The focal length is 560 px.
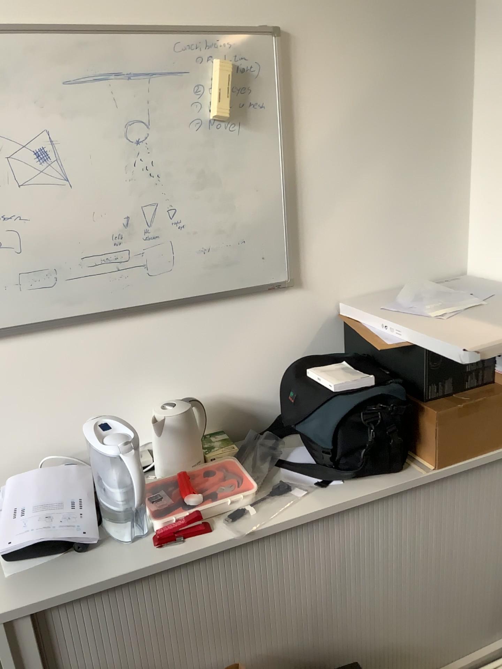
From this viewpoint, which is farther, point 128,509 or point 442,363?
point 442,363

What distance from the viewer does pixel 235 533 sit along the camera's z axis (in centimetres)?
130

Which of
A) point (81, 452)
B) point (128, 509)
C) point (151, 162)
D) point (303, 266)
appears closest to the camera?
point (128, 509)

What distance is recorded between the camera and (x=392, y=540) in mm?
1524

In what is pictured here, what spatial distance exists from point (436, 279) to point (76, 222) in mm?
1191

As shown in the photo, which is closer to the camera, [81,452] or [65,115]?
[65,115]

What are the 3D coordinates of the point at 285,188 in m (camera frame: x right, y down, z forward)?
(0.10, -0.40, 1.61)

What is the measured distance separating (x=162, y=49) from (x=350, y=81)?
0.56 metres

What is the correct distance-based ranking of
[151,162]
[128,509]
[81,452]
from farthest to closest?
[81,452] > [151,162] > [128,509]

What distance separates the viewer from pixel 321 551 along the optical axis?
1432 millimetres

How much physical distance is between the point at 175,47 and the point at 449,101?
904 millimetres

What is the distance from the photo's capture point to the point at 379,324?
5.16 feet

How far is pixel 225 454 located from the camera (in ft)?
5.17

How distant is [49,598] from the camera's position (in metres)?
1.15

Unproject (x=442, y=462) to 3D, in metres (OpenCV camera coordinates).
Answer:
(0.52, 0.37, 1.51)

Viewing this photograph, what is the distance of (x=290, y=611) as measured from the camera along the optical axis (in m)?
1.44

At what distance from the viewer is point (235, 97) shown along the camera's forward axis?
1.47 meters

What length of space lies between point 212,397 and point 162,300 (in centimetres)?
35

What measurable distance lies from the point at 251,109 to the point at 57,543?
3.93ft

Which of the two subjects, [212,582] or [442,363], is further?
[442,363]

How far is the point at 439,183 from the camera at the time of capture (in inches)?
71.9

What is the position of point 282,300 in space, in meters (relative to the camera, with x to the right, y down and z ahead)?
(0.10, -0.08, 1.70)

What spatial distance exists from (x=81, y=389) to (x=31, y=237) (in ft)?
1.39
